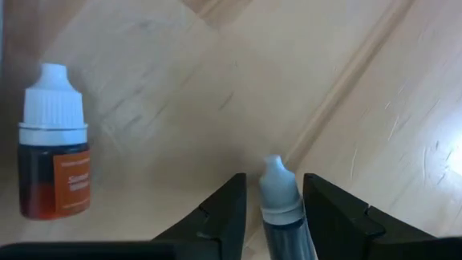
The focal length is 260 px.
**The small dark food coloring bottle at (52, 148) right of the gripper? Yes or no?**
no

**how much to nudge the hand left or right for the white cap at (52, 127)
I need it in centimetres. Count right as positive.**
-7.3

